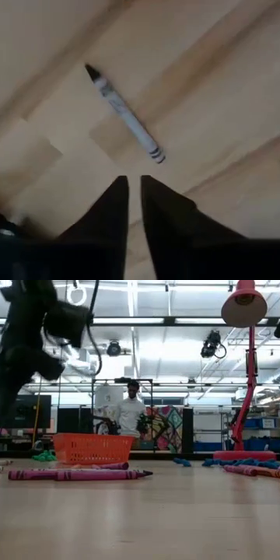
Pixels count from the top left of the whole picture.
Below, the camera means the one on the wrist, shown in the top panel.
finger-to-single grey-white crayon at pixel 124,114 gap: 8.6 cm
